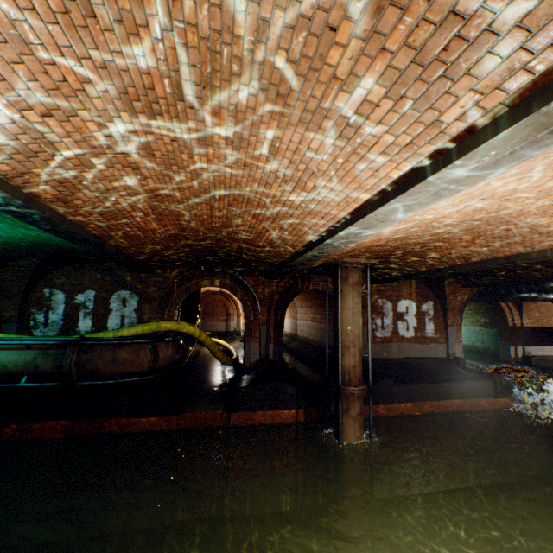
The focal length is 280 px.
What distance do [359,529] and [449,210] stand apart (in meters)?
9.83

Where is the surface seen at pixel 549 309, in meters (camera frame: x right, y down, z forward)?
(16.35, 1.99, 16.53)

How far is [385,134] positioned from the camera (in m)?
2.46

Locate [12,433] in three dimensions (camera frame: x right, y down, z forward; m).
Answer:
(-8.26, 4.91, 8.65)

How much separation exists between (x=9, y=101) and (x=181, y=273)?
31.6 feet

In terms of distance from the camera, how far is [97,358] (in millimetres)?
7660

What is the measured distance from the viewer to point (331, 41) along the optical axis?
5.84ft

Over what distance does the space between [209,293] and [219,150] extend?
2802 centimetres

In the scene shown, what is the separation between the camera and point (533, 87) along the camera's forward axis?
1769 mm

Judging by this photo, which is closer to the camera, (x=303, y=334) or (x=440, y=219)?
(x=440, y=219)

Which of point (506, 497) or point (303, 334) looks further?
point (303, 334)

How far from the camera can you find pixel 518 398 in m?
12.7

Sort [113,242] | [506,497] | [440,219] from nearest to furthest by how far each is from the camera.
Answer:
[440,219], [113,242], [506,497]

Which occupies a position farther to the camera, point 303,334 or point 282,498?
point 303,334

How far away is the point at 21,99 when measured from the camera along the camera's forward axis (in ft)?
7.33

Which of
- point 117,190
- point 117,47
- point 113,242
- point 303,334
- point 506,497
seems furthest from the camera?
point 303,334

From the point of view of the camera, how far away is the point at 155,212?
5086 mm

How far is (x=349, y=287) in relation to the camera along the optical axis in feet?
31.0

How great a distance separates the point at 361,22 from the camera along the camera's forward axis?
5.37 feet

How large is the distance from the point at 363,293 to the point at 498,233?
7.75m

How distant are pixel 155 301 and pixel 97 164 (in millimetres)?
9241

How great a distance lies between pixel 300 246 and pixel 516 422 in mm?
14021

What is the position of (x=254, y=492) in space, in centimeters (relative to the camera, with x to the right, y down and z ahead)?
(-79, 776, 991)
